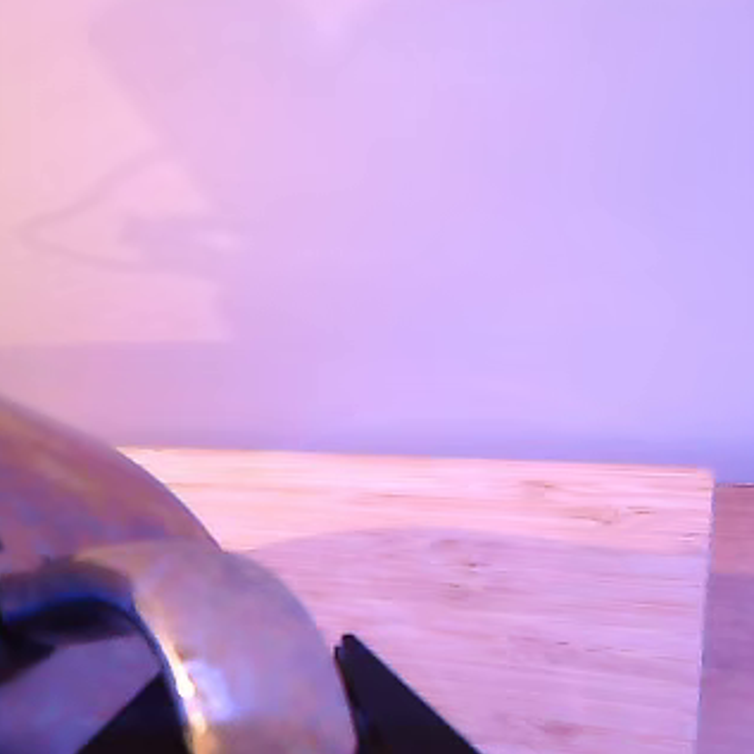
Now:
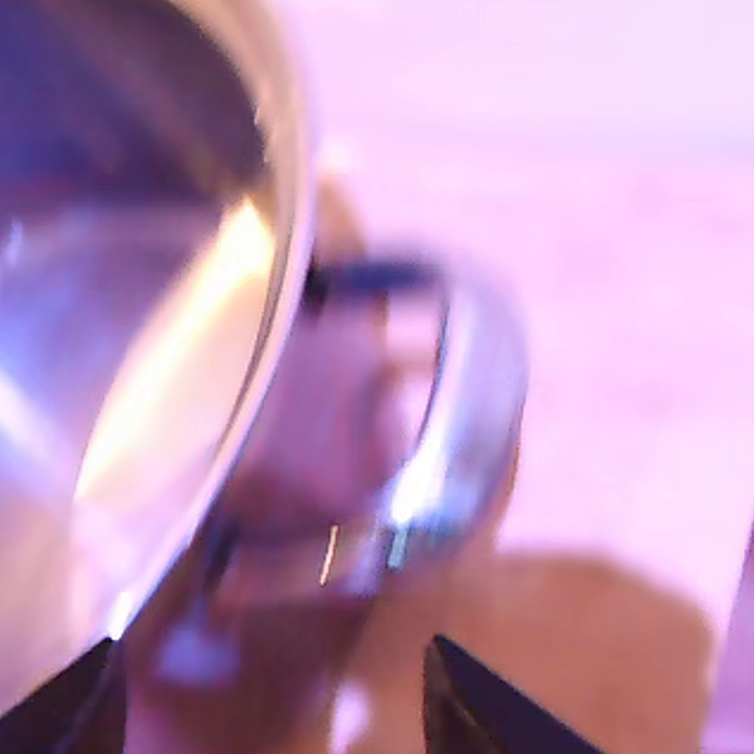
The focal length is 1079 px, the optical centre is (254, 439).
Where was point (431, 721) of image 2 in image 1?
on the gripper
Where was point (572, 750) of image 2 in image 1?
on the gripper
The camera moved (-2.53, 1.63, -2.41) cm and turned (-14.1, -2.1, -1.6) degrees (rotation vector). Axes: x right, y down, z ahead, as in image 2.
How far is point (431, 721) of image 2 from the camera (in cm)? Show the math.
Same point in image 1: it moves with the camera, so can't triangulate
Estimated depth ≈ 12.3 cm
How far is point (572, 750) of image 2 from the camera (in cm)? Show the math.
Same point in image 1: it moves with the camera, so can't triangulate
Estimated depth ≈ 10.0 cm
